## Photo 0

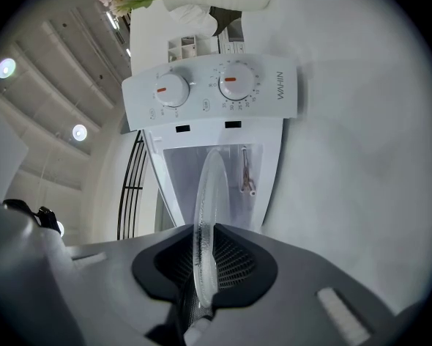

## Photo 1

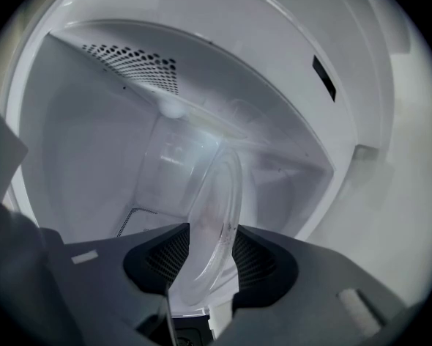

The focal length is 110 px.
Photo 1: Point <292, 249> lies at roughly 0.050 m from the camera.
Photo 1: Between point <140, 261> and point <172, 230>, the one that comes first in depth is point <140, 261>.
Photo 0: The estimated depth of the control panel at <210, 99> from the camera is 0.114 m.
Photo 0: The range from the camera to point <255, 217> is 0.256 m.
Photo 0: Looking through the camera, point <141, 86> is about 0.103 m away.
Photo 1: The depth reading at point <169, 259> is 0.061 m.
